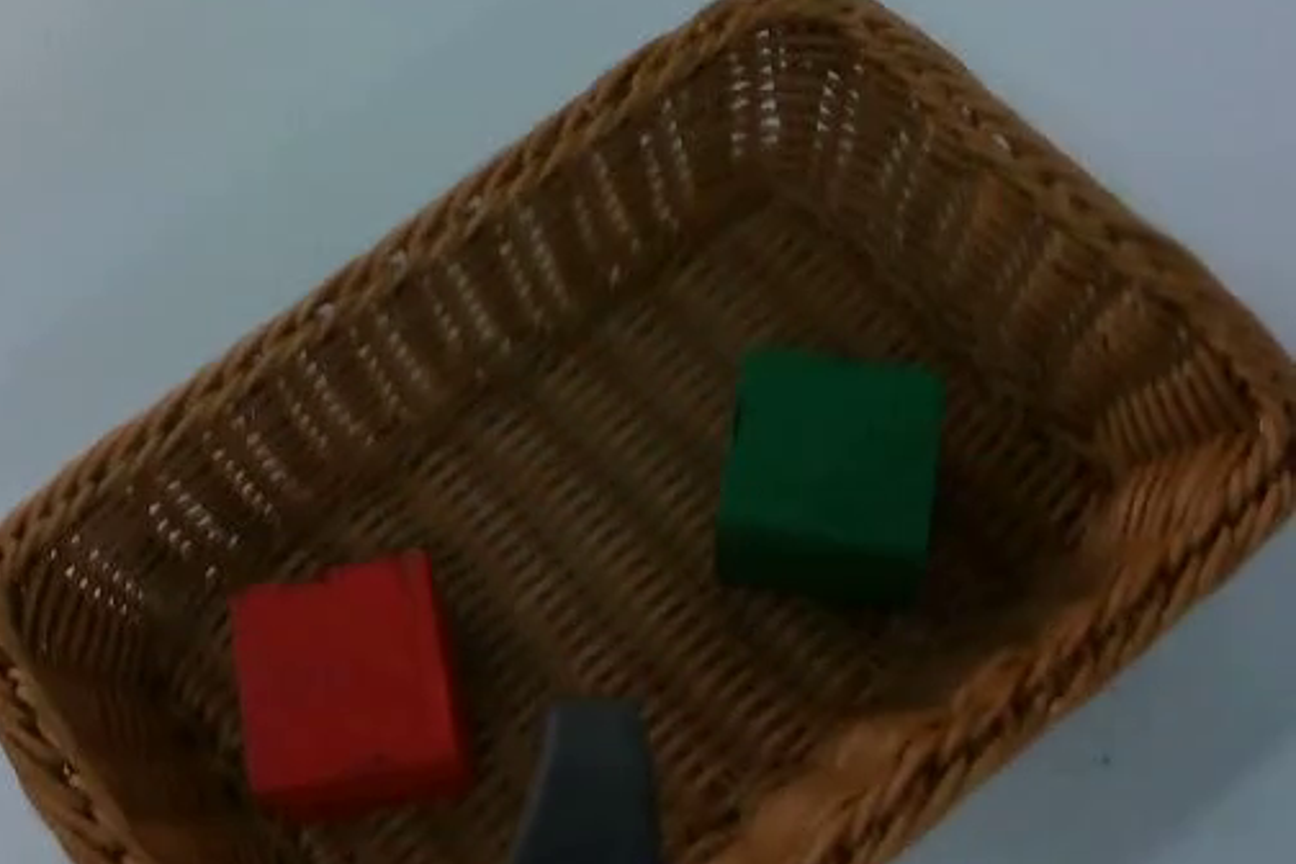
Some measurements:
**Question:** Looking at a see-through print of this image from the printed side, is the green cube at pixel column 826, row 474 to the left or right of the red cube at pixel column 345, row 680?
**Answer:** Right.

**Question:** Taking image rows numbered from the bottom, is the row of the red cube at pixel column 345, row 680 minus the row of the green cube at pixel column 826, row 474 negative or positive?
**Answer:** Negative.

**Question:** A curtain is lowered over the photo from its top edge. Which of the green cube at pixel column 826, row 474 or the red cube at pixel column 345, row 680 gets covered first?
**Answer:** The green cube.

**Question:** Reading the picture like a line of English text, which of the red cube at pixel column 345, row 680 or the green cube at pixel column 826, row 474 would you reach first?
**Answer:** The red cube.

